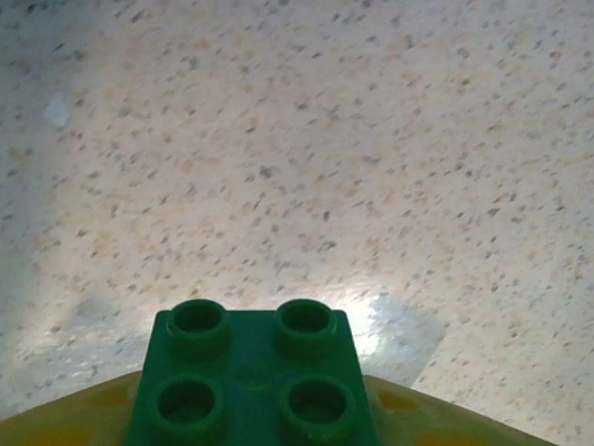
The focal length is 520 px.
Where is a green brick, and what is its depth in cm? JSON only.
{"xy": [252, 437], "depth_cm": 6.6}
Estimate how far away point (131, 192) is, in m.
0.179
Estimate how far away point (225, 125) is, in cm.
17.9
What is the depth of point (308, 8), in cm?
17.4
